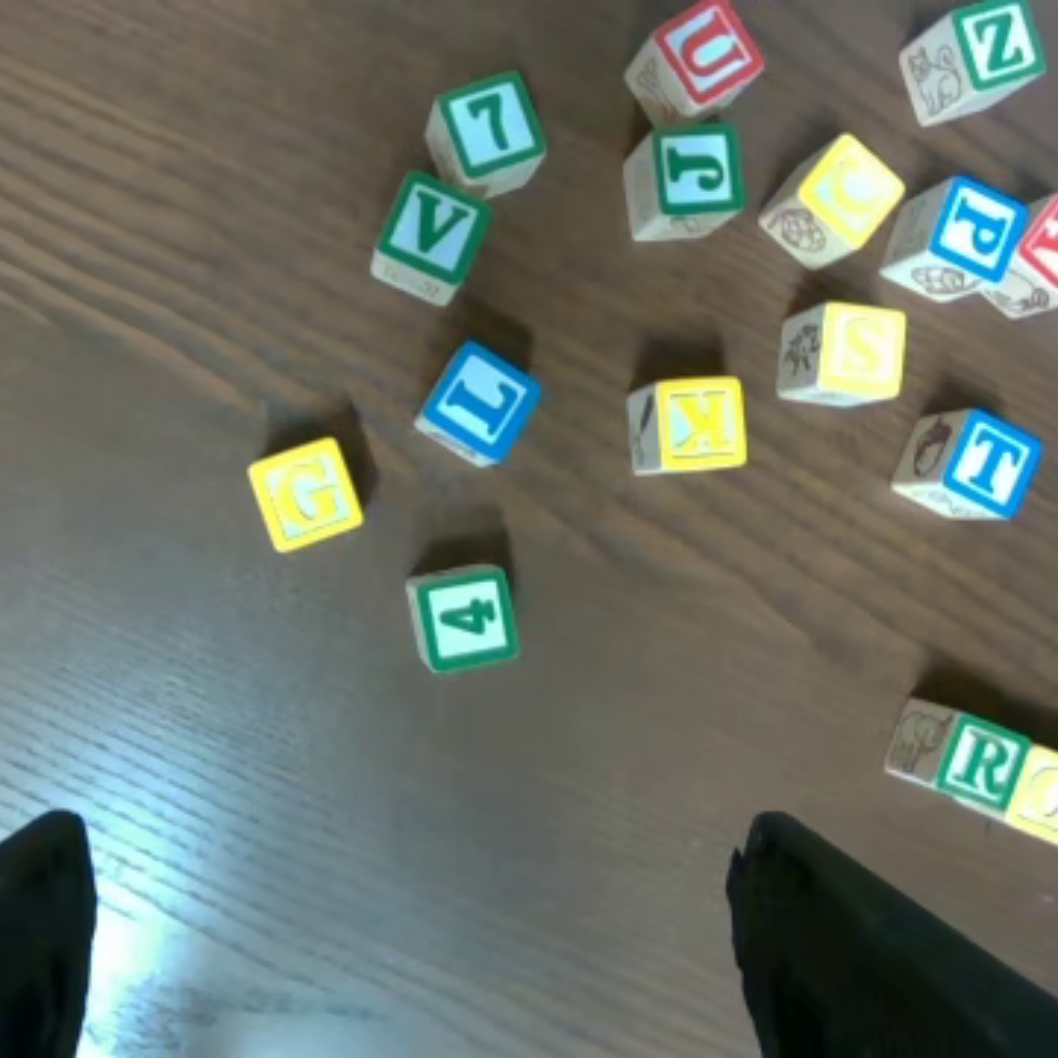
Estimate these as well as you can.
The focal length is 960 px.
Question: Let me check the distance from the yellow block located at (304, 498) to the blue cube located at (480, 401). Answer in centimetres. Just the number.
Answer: 6.6

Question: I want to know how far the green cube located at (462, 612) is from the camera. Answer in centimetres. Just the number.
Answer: 31.4

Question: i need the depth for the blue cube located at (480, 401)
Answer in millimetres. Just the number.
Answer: 314

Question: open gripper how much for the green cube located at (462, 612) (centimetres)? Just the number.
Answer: 3.2

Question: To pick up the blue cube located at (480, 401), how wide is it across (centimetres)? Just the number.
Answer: 3.2

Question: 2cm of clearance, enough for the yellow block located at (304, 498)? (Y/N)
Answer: N

